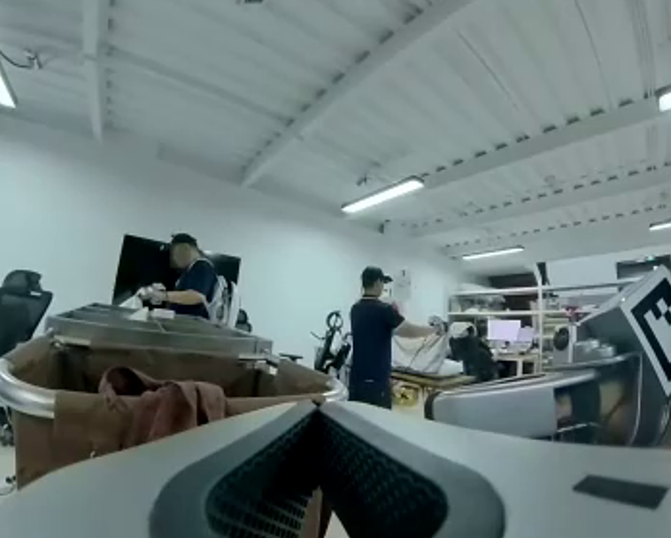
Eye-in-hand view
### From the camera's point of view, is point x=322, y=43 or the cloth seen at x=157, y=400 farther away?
Point x=322, y=43.

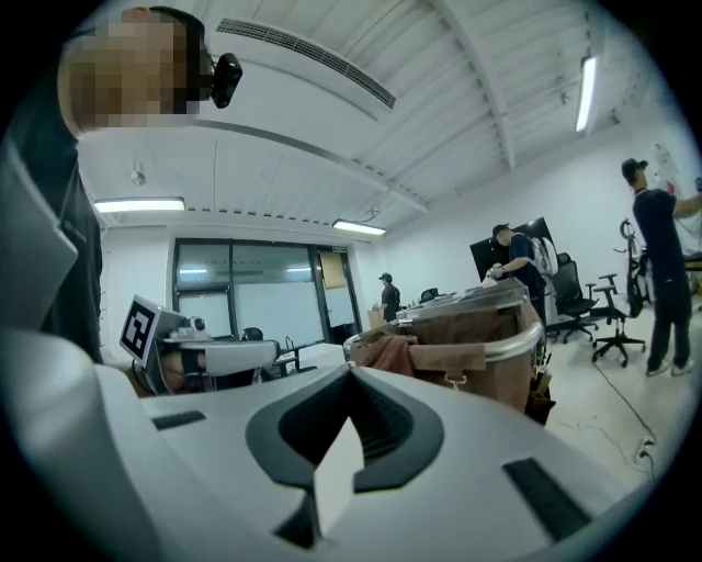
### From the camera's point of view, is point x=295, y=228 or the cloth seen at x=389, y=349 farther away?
Point x=295, y=228.

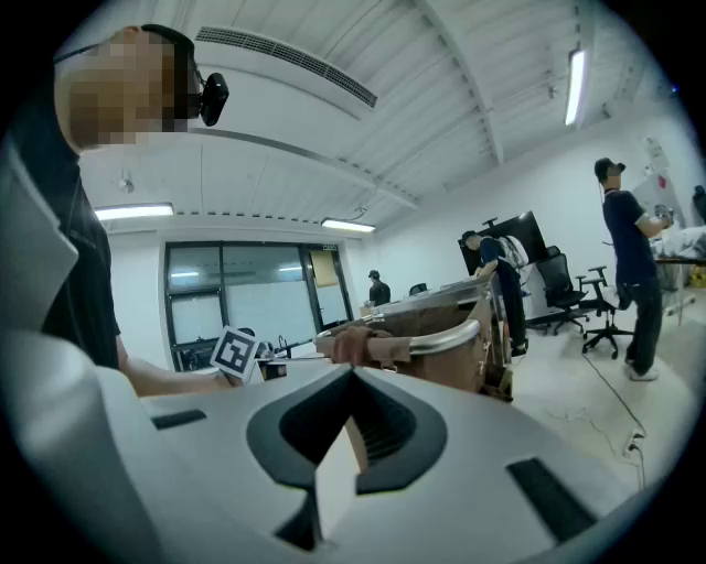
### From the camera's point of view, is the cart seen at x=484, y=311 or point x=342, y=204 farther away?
Point x=342, y=204.

